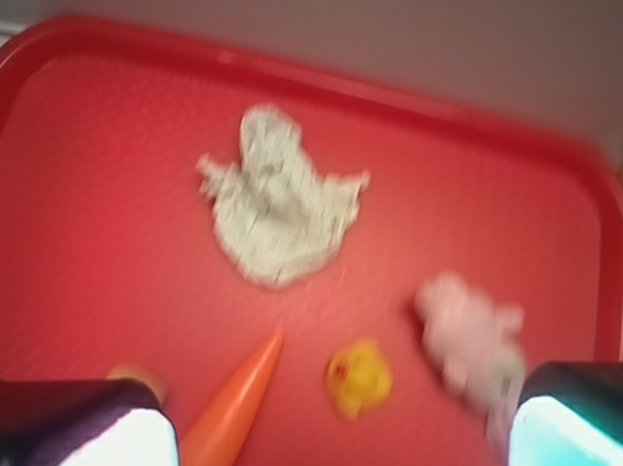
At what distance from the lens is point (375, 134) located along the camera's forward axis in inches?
12.05

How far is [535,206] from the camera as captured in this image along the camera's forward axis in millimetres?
307

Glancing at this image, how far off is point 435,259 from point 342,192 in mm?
73

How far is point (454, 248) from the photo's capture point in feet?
0.962

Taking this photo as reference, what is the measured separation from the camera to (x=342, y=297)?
278mm

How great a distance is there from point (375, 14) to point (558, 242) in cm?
19.2

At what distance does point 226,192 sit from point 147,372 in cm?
11.2

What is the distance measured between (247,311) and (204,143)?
0.360 ft

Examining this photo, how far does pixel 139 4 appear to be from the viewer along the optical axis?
0.943 feet

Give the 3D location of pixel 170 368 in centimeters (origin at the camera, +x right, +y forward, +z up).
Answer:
(-8.0, 25.7, -7.7)

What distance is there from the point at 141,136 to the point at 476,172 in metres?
0.221

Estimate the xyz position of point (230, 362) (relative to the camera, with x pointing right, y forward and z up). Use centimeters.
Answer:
(-4.7, 26.2, -7.5)

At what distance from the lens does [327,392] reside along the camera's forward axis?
0.264 m

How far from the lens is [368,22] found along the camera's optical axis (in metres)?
0.268

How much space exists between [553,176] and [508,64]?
9.2 centimetres

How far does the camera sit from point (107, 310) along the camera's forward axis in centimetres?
26.1

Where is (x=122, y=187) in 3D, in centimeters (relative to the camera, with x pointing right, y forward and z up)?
(-11.5, 27.9, 2.8)

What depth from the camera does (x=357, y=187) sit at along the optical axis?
29.0 cm
